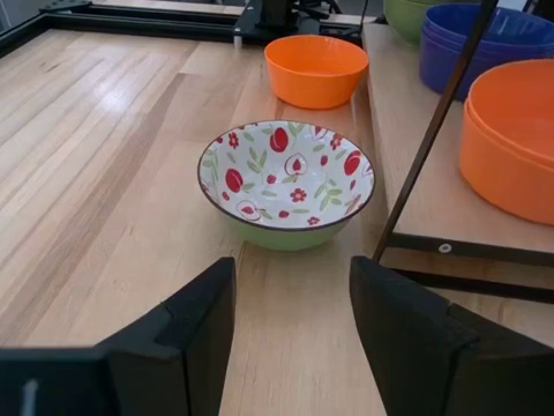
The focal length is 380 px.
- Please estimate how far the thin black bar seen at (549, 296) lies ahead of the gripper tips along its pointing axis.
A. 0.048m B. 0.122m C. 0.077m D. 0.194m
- B.
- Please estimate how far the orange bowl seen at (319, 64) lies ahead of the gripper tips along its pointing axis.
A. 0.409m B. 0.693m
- A.
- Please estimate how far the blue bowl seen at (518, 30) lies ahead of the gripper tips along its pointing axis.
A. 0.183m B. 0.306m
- B.
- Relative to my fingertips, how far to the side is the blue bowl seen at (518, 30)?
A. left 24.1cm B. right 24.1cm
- B.
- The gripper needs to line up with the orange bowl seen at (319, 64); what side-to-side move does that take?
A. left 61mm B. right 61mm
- B.
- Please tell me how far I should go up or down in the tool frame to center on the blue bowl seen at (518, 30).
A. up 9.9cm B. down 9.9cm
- A.
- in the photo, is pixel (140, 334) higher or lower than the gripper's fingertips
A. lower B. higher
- A.
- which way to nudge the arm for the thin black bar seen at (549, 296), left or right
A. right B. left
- A.
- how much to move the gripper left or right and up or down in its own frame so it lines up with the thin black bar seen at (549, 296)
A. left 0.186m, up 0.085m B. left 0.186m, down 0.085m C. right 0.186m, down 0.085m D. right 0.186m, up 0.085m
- C.
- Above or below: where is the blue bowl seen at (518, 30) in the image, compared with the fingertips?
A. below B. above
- B.
